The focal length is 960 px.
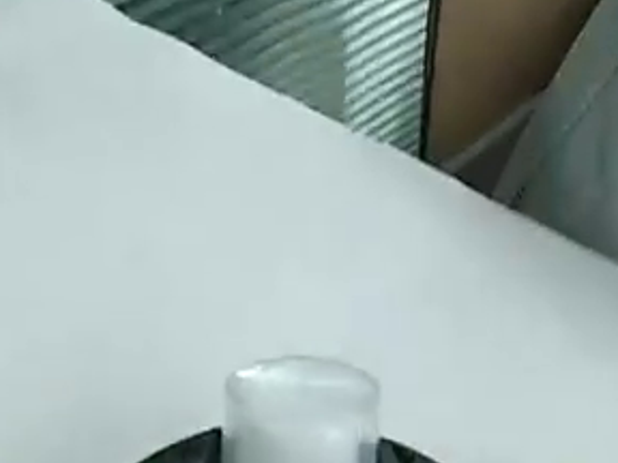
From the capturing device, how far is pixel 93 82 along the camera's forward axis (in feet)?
2.124

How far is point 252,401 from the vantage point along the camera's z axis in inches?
5.17

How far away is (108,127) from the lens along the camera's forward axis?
609mm

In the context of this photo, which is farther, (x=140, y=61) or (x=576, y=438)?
(x=140, y=61)

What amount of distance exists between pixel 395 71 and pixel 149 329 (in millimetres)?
959

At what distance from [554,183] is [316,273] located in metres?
0.189

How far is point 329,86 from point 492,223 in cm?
75.6

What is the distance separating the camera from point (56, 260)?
1.692 feet

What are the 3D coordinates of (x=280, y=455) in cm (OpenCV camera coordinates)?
(-0.4, 3.0, 12.7)

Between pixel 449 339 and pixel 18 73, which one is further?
pixel 18 73

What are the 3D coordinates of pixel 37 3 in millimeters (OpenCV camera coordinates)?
(-196, -164, 723)

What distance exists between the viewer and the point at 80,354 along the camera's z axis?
1.528 ft

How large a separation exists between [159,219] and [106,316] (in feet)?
0.257

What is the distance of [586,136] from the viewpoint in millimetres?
579

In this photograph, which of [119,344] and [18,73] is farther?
[18,73]

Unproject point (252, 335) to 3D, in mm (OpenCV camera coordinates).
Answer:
(-28, 52, 478)

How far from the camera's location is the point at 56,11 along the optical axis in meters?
0.716

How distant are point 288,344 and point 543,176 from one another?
23.5cm

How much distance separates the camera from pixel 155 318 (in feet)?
1.593

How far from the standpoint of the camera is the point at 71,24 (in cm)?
70.3

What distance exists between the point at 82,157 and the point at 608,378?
0.327 meters
